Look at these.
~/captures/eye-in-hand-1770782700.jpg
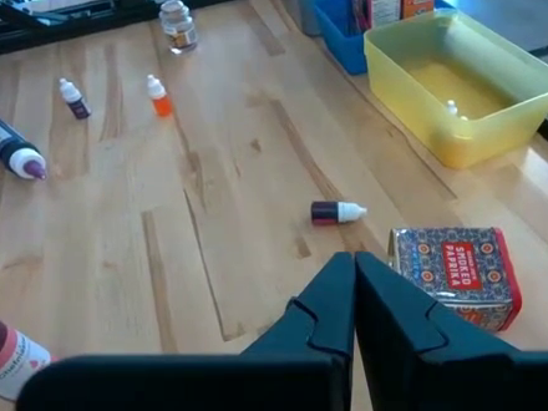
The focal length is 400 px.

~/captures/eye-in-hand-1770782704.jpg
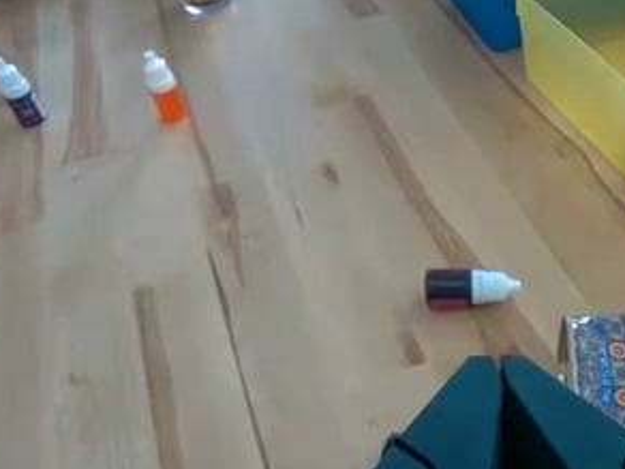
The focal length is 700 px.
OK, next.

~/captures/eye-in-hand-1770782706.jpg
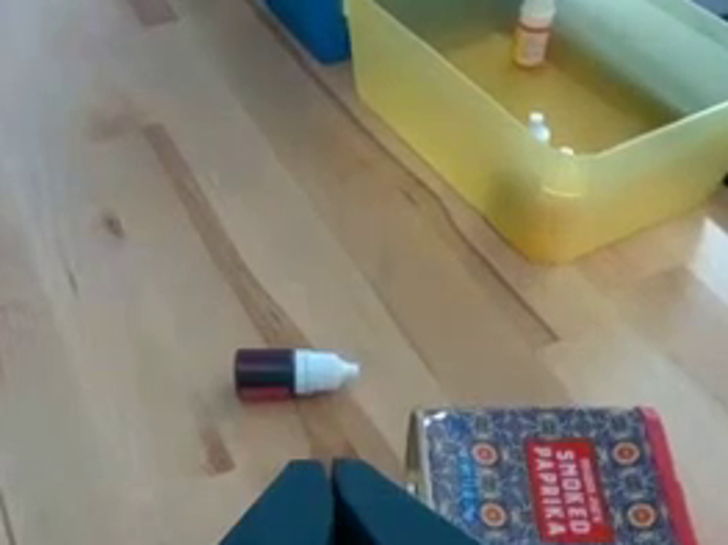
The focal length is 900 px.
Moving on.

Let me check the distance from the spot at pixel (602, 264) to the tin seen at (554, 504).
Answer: 16.3 cm
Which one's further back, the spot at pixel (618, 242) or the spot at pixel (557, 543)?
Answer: The spot at pixel (618, 242)
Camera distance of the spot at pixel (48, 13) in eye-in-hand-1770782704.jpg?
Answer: 65.2 cm
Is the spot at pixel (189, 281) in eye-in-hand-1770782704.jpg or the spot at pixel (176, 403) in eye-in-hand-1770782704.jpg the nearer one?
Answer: The spot at pixel (176, 403) in eye-in-hand-1770782704.jpg
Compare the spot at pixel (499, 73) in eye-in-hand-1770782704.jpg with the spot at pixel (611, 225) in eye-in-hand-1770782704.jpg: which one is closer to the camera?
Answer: The spot at pixel (611, 225) in eye-in-hand-1770782704.jpg
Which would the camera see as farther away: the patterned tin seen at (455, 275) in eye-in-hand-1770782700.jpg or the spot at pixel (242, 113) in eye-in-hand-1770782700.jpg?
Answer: The spot at pixel (242, 113) in eye-in-hand-1770782700.jpg
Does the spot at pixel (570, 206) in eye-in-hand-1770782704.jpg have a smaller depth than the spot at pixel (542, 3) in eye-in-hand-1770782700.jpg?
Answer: Yes
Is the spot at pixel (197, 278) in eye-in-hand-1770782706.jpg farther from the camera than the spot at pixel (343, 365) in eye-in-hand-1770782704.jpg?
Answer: Yes
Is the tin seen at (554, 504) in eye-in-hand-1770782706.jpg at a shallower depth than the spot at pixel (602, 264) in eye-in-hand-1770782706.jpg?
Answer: Yes
